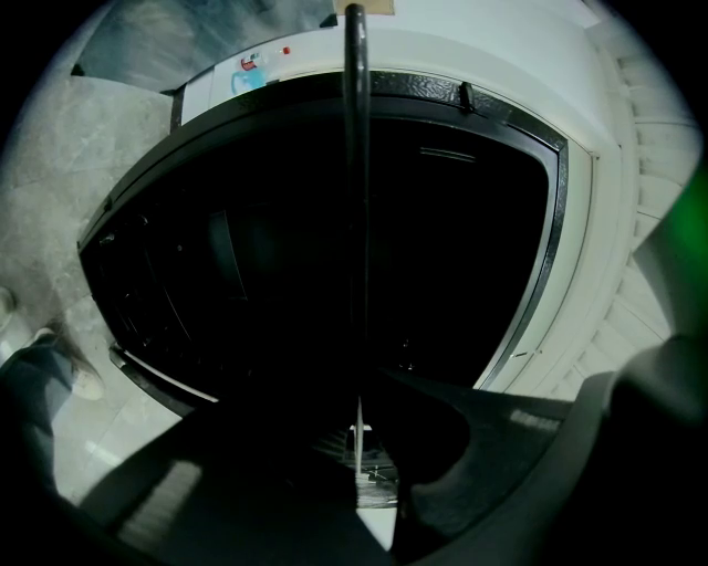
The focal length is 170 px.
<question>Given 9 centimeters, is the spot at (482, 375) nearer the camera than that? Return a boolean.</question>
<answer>False</answer>
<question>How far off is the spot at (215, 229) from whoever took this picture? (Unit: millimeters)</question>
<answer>348 millimeters.</answer>
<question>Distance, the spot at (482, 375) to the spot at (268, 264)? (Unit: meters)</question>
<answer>0.463 meters.</answer>
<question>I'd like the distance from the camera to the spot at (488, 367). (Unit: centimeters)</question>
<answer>14.4 centimeters.</answer>
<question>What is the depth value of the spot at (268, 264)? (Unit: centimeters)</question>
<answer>39.0 centimeters.</answer>
